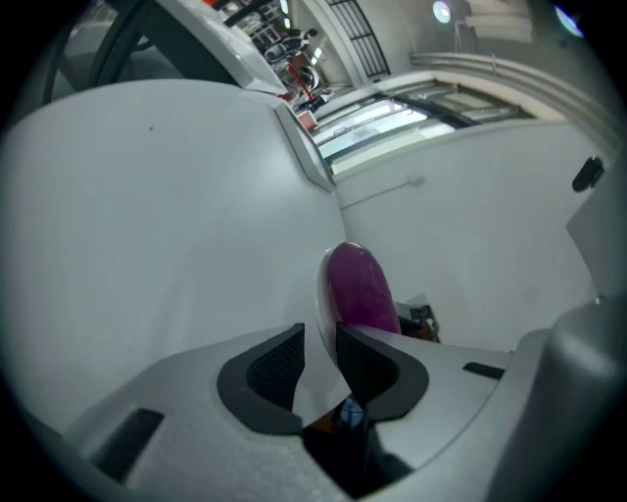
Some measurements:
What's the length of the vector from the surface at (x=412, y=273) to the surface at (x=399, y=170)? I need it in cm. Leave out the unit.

72.7

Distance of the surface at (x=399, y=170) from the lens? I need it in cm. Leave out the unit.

87.6

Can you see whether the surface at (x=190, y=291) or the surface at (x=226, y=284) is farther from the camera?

surface at (x=226, y=284)

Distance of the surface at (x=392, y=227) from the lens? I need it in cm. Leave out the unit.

73.6

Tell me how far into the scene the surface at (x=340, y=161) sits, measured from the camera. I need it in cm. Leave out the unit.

177.6

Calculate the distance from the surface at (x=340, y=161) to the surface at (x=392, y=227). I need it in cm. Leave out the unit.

148.6

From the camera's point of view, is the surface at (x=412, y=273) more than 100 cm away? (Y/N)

N.

